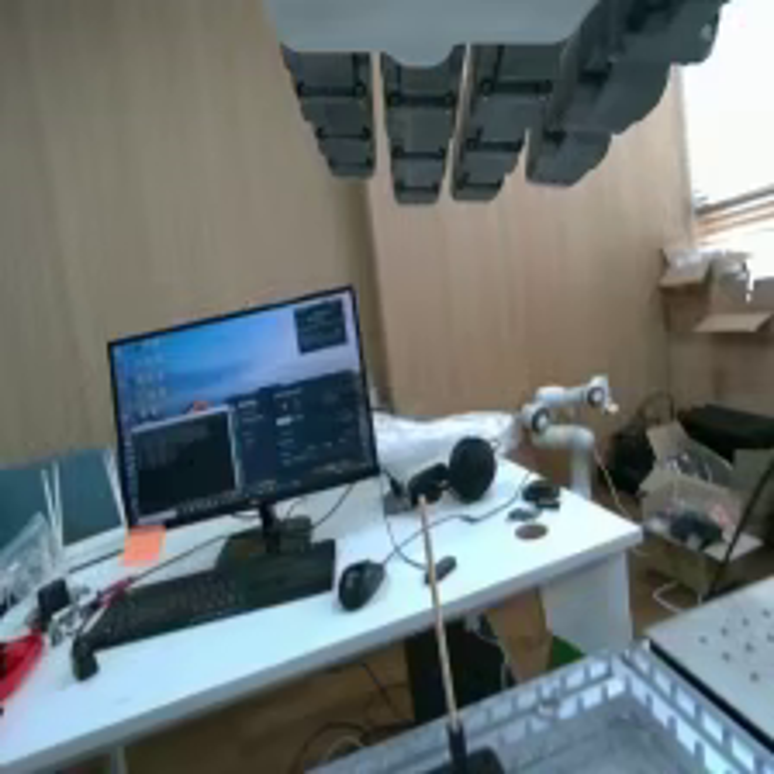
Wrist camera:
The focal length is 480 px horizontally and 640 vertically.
### depth from camera for the keyboard
87.0 centimeters

### What does the monitor located at x=267, y=406 measure lengthwise?
53.9 centimeters

### Estimate the camera's range to the monitor located at x=267, y=406.
103.8 centimeters

### Based on this photo, what's the distance between the keyboard located at x=264, y=582 and the monitor located at x=267, y=406?
29.5 centimeters

